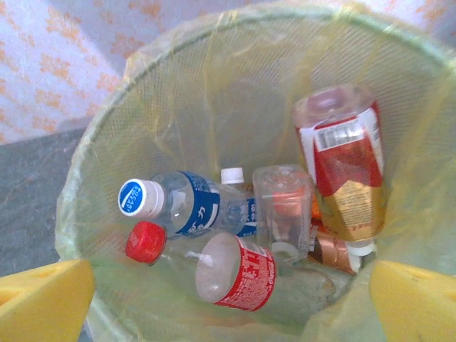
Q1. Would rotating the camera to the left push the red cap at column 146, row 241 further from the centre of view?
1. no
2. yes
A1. 1. no

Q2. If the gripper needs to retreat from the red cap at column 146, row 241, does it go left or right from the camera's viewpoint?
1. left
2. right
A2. 2. right

